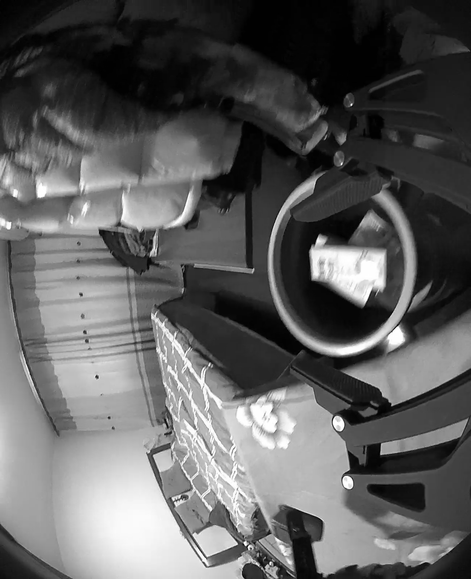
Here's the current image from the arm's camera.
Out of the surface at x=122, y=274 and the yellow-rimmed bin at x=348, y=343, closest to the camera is the yellow-rimmed bin at x=348, y=343.
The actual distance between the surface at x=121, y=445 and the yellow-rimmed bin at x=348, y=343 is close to 3.6 meters.
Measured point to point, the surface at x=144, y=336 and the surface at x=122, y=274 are 0.9 meters apart.
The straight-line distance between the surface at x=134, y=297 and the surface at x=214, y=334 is 1.8 meters.
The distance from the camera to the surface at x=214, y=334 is 1.3 meters.
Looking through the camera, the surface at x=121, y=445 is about 2.4 meters away.
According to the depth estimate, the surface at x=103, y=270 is 2.5 meters from the camera.
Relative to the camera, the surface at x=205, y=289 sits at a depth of 2.5 meters.
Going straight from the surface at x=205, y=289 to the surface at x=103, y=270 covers 1.4 meters.
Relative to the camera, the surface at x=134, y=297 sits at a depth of 2.7 meters.
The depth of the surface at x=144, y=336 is 2.8 meters.
